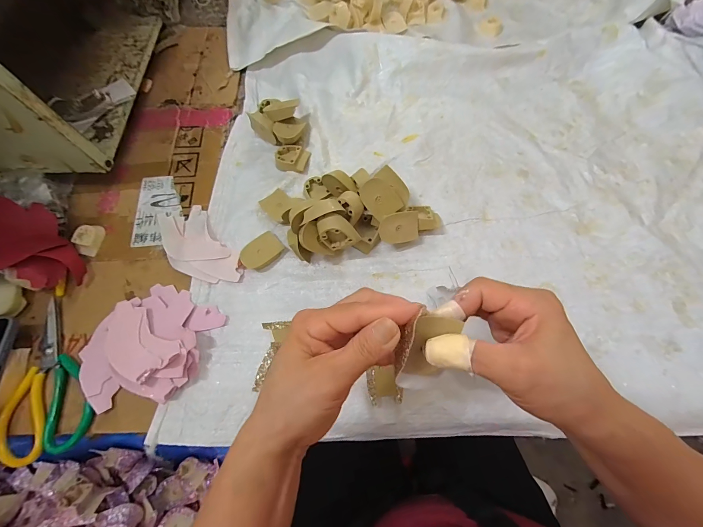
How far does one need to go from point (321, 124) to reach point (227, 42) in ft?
0.93

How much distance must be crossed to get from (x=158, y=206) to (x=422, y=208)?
1.305ft

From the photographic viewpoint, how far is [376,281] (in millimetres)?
408

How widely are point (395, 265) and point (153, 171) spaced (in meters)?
0.41

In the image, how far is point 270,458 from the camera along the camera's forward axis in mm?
188

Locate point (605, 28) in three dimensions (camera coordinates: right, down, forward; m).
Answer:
(0.434, -0.401, 0.516)

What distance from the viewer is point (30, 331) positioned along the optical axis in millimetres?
401

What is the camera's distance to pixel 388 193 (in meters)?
0.39

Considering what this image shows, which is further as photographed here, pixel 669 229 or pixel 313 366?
pixel 669 229

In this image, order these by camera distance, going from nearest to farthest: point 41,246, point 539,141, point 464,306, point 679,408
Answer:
point 464,306, point 679,408, point 41,246, point 539,141

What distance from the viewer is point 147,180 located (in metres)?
0.48

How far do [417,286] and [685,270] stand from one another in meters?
0.34

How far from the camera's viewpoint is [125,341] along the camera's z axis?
363 millimetres

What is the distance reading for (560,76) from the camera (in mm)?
520

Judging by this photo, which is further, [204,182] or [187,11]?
[187,11]

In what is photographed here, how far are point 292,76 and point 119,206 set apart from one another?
36.4 cm

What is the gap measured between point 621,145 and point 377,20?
18.51 inches

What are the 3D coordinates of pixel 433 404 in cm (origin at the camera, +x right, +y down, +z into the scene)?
(9.4, 16.1, 34.3)

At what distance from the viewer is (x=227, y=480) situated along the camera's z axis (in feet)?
0.63

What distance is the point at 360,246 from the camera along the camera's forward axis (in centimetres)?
41.9

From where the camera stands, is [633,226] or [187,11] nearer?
[633,226]

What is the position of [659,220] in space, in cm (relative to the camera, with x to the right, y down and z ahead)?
(42.0, -5.9, 41.2)

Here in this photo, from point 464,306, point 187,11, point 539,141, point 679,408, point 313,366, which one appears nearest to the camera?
point 313,366
